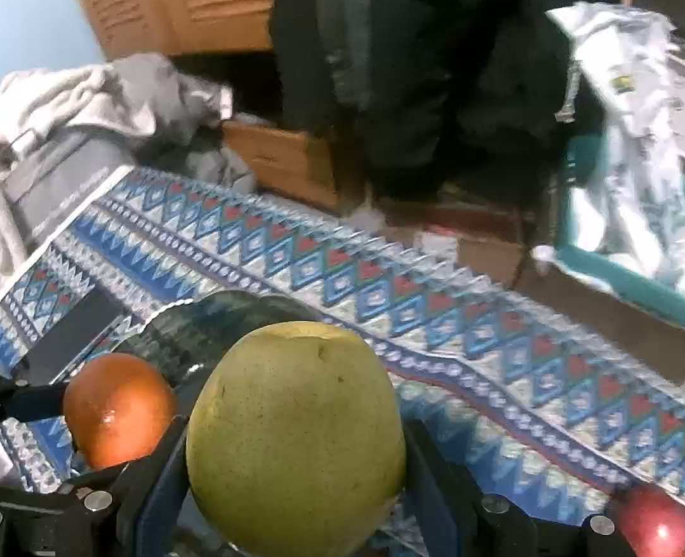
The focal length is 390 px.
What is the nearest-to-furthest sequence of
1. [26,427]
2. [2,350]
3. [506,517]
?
[506,517]
[26,427]
[2,350]

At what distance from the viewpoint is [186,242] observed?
42.4cm

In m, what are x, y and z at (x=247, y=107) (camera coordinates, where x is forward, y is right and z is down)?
(0.934, -0.233, -0.453)

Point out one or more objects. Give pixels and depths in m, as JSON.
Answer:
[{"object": "plate", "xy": [212, 323], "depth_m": 0.327}, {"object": "large green pear", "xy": [296, 447], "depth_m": 0.078}]

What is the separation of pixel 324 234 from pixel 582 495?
0.333 metres

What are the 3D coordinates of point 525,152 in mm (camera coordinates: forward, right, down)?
(514, 272, -190)

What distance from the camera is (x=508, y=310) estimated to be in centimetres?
29.9

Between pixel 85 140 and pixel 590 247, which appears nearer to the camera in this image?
pixel 590 247

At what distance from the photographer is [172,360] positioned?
1.047ft

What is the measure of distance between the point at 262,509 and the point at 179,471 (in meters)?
0.027

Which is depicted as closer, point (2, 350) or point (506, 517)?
point (506, 517)

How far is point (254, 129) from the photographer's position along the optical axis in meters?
0.862

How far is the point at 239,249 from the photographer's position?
0.406 meters

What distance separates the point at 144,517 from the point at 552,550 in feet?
0.290

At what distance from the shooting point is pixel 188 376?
0.313m

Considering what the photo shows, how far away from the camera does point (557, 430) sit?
0.254 metres

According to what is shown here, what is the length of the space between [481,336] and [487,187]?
0.537m

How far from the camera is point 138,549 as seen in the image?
55mm
